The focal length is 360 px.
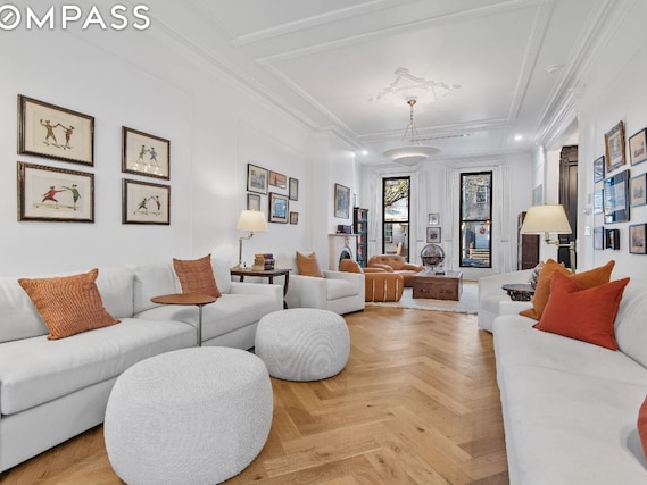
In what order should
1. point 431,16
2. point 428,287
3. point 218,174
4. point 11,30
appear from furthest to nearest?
point 428,287 → point 218,174 → point 431,16 → point 11,30

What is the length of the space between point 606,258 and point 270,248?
12.9ft

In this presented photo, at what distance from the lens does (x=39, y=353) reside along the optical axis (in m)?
1.83

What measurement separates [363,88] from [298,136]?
165 centimetres

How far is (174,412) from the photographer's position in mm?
1487

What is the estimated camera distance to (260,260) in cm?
438

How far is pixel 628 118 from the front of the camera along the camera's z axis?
2.92 meters

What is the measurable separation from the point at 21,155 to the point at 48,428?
5.97ft

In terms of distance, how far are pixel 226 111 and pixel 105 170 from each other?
184cm

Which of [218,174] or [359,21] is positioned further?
[218,174]

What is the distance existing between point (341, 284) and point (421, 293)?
190 centimetres

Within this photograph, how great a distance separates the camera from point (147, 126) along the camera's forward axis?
3.41 m

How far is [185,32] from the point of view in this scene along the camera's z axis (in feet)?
11.4

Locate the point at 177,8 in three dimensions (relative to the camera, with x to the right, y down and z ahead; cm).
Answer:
(-124, -200, 311)

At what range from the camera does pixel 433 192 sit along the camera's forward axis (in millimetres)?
9181

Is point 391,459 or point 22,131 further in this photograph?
point 22,131

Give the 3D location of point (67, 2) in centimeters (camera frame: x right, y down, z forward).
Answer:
(-192, -181, 275)

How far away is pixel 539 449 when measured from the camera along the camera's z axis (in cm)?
108

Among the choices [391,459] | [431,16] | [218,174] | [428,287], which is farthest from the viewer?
[428,287]

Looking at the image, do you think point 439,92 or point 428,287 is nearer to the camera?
point 439,92

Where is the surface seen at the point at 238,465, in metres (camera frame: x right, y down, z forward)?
(-0.37, 0.97, 1.59)

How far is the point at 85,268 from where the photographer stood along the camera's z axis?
9.47ft

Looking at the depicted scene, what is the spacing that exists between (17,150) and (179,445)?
7.56ft
